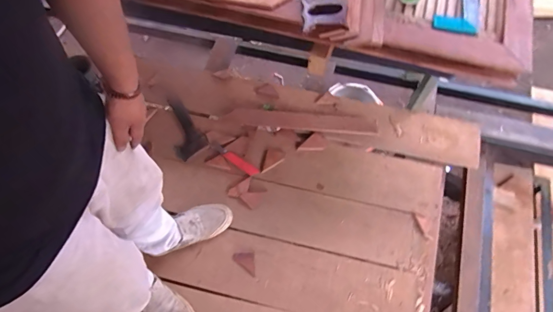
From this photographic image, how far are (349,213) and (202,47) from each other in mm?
881

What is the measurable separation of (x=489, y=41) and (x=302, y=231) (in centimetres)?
73.2

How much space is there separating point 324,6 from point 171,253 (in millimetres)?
831

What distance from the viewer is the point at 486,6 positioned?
2.868 ft

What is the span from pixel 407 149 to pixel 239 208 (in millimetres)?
621

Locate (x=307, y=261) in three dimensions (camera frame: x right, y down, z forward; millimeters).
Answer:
(96, 330, 1141)

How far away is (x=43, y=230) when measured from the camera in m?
0.452

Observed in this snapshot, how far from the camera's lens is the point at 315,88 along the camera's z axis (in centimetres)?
140.8

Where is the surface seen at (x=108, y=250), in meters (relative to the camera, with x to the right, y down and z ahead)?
(-0.262, 0.148, 0.571)

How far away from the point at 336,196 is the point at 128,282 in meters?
0.767

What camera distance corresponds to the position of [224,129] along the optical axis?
132.5 centimetres

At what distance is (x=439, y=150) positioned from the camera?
4.186 ft

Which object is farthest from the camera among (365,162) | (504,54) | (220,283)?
(365,162)

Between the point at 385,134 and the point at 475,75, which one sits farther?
the point at 385,134

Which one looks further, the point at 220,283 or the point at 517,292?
the point at 517,292

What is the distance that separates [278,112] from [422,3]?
2.000 ft

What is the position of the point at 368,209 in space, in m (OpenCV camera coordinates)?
(0.300, 0.173, 1.196)

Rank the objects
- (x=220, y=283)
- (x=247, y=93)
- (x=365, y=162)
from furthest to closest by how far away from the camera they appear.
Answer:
(x=247, y=93) → (x=365, y=162) → (x=220, y=283)

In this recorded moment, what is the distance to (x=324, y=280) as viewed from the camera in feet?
3.663

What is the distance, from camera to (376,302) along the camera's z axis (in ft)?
3.531

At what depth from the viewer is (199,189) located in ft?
4.011

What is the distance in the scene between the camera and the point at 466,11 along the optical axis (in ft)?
2.813
